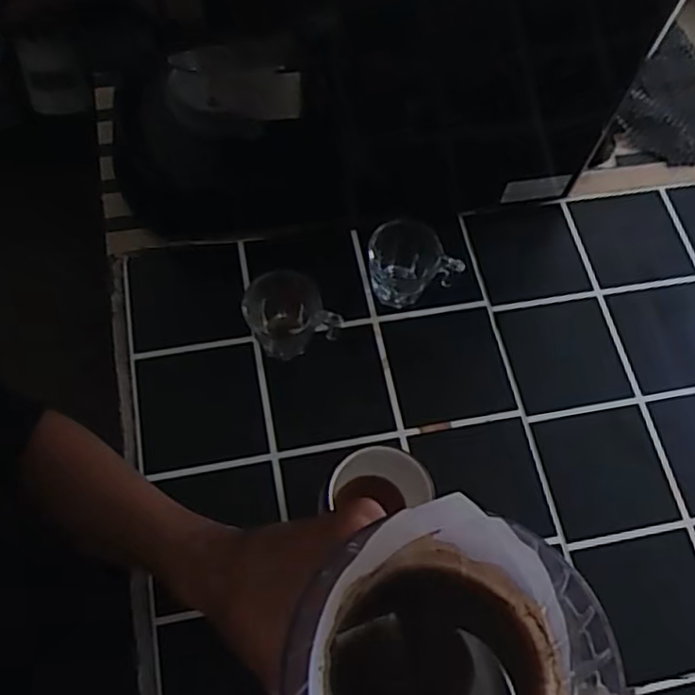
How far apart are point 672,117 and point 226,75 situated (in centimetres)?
44.9

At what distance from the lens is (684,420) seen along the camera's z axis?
53.9 cm

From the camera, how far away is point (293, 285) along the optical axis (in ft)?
1.705

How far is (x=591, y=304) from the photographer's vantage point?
0.575 metres

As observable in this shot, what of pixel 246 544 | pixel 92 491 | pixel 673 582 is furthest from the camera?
pixel 673 582

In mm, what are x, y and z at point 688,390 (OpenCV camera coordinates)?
(280, 36, 549)

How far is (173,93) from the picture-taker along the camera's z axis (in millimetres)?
541

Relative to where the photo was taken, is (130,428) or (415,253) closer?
(130,428)

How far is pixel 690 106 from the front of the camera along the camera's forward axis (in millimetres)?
673

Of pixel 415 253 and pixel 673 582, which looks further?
pixel 415 253

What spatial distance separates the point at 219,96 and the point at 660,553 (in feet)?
1.569

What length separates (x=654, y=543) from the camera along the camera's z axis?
49.7cm

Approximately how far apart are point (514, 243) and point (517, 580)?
0.389 metres

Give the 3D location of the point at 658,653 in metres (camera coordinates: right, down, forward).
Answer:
(0.220, 0.217, 0.471)

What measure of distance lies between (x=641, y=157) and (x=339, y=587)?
564 millimetres

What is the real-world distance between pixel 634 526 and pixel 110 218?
1.609 ft

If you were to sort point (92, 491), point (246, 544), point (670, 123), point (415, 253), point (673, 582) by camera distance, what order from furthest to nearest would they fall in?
point (670, 123) > point (415, 253) > point (673, 582) > point (92, 491) > point (246, 544)

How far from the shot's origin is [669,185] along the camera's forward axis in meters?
0.634

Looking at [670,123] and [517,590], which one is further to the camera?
[670,123]

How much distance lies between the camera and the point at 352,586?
0.831 feet

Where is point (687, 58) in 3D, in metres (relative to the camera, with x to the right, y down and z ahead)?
(0.356, -0.302, 0.701)

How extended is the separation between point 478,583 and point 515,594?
1.5 cm

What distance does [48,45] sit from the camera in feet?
4.112
